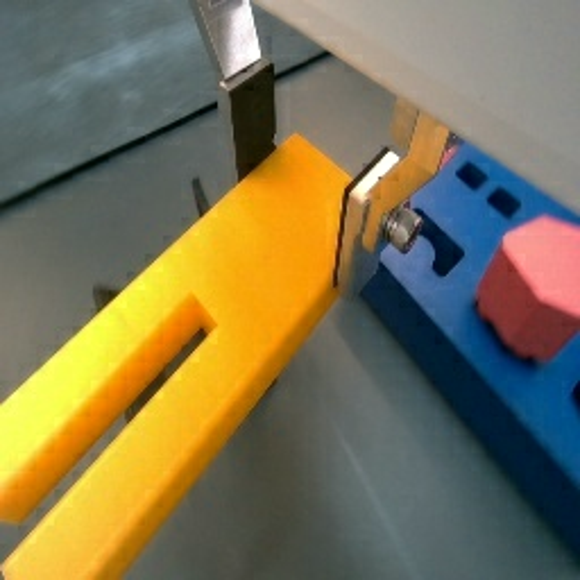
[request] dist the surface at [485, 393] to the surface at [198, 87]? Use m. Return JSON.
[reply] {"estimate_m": 0.396}
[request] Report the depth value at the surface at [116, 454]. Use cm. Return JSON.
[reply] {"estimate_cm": 11.3}
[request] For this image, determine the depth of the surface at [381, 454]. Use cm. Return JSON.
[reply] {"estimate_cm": 26.0}
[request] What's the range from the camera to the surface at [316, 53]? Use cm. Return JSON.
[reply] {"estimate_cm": 49.1}
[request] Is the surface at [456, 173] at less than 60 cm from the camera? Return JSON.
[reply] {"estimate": true}
